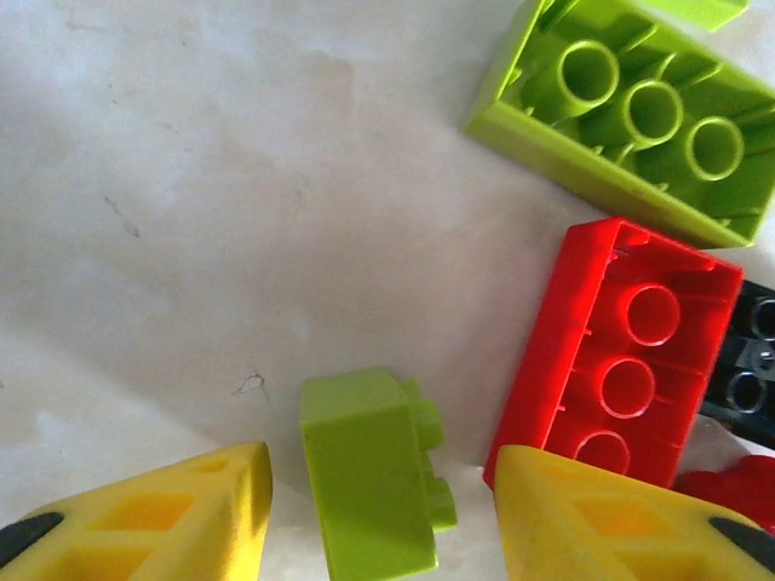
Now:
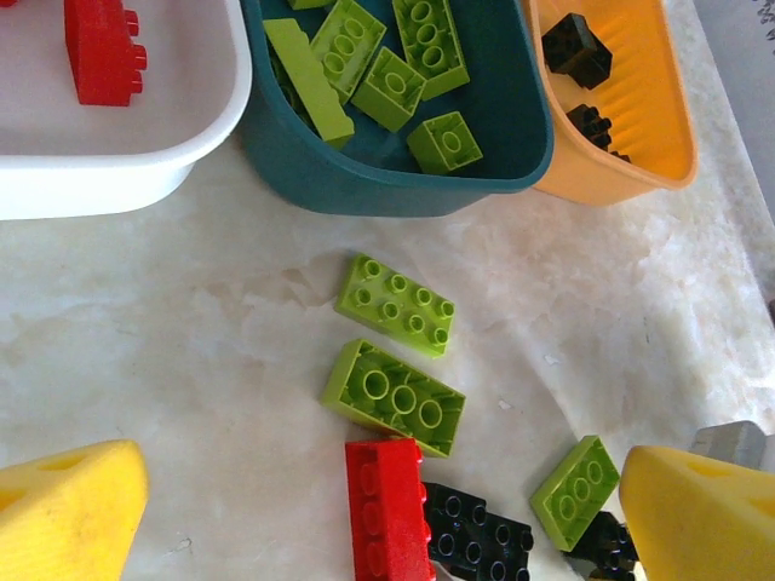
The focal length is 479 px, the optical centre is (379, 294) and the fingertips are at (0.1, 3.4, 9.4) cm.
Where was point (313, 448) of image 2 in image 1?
[464, 219]
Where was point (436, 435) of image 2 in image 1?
[723, 196]
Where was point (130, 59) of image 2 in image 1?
out of view
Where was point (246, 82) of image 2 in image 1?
out of view
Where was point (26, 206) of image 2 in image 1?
out of view
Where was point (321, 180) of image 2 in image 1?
out of view
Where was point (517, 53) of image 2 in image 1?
out of view
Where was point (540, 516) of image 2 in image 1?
out of view
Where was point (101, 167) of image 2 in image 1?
out of view
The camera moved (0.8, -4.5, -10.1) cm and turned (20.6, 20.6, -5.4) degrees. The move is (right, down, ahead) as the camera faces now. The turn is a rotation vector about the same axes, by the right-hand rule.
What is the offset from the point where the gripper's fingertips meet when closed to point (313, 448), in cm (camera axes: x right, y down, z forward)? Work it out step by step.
Match in image 1: (464, 219)
Lens distortion: small
With the camera's turn undone = (464, 219) rotated by (-20.6, -20.6, 5.4) degrees = (287, 395)
Shift in y = 395 - 448 = -53 px
Pixels from centre = 395 - 294 = 101 px
Depth = (focal length × move down - pixels from centre × move ahead) / shift = (479 × (-4.5) - 101 × (-10.1)) / (-53) = (-2155.5 - (-1020.1)) / (-53) = -1135.4 / (-53) = 21.4 cm
Right of the camera = (x - centre x) × depth / focal length = (313 - 379) × 21.4 / 479 = -2.9 cm
Down from the camera = (y - centre y) × depth / focal length = (448 - 294) × 21.4 / 479 = 6.9 cm
Offset = (right, down, depth) - fingertips = (-2.9, 6.9, 21.4) - (0.1, 3.4, 9.4) = (-3.0, 3.5, 12.0) cm
Between the fingers? no
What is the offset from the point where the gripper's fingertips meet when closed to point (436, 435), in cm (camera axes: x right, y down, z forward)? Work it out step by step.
Match in image 1: (723, 196)
Lens distortion: small
With the camera's turn undone = (723, 196) rotated by (-20.6, -20.6, 5.4) degrees = (507, 394)
Shift in x = 507 - 436 = 71 px
Pixels from centre = 507 - 379 = 128 px
Depth = (focal length × move right - pixels from centre × move ahead) / shift = (479 × 0.8 - 128 × (-10.1)) / 71 = (383.2 - (-1292.8)) / 71 = 1676 / 71 = 23.6 cm
Right of the camera = (x - centre x) × depth / focal length = (436 - 379) × 23.6 / 479 = 2.8 cm
Down from the camera = (y - centre y) × depth / focal length = (435 - 294) × 23.6 / 479 = 6.9 cm
Offset = (right, down, depth) - fingertips = (2.8, 6.9, 23.6) - (0.1, 3.4, 9.4) = (2.7, 3.5, 14.2) cm
Between the fingers? no
